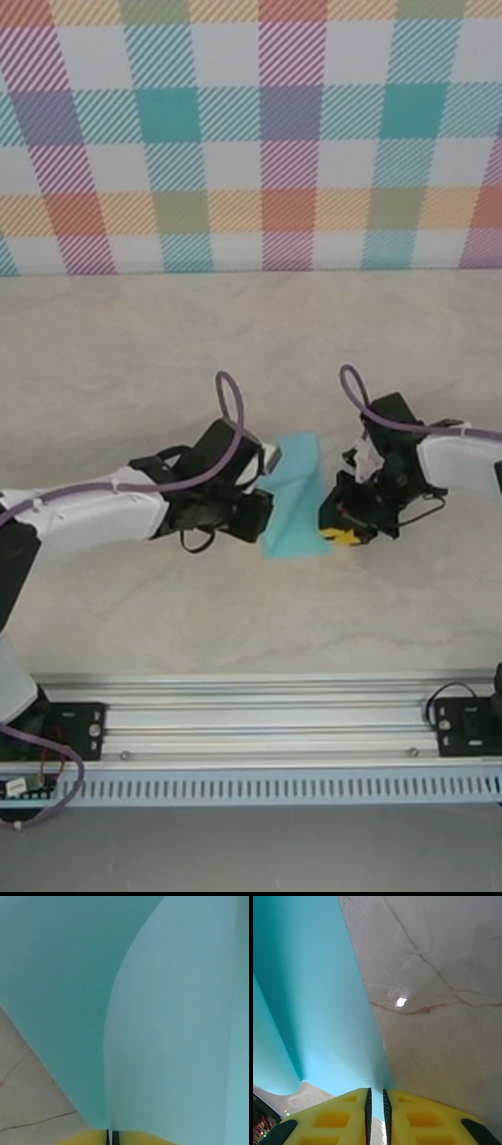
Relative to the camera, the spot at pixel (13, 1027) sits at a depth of 12.5 cm.
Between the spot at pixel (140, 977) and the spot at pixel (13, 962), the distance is 3.7 cm.
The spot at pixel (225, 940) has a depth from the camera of 14.1 cm.
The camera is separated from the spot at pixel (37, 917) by 12.6 cm.
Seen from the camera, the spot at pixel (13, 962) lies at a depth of 12.4 cm.
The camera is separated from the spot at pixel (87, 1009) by 13.0 cm.
